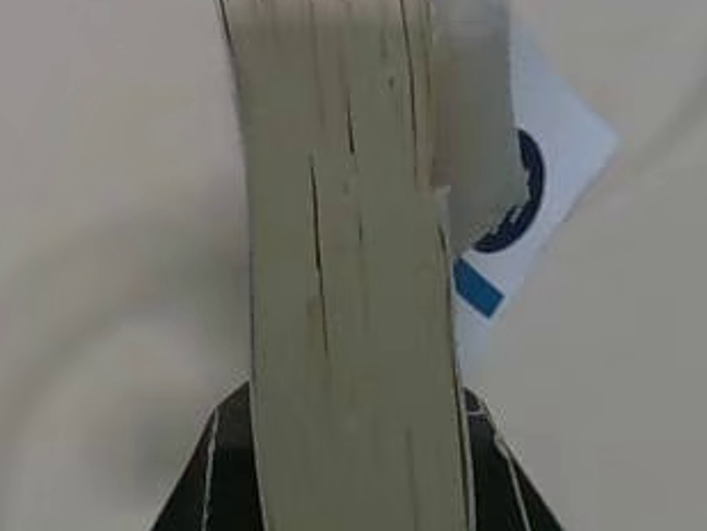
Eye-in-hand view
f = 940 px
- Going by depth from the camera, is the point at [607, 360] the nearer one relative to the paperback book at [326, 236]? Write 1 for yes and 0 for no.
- 0
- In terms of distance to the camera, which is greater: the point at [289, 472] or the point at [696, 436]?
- Between the point at [289, 472] and the point at [696, 436], the greater distance from the camera belongs to the point at [696, 436].
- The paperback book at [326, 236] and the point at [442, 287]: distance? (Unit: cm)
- Measured in 3D, the distance from the paperback book at [326, 236] to the point at [442, 287] is 1.0 cm.
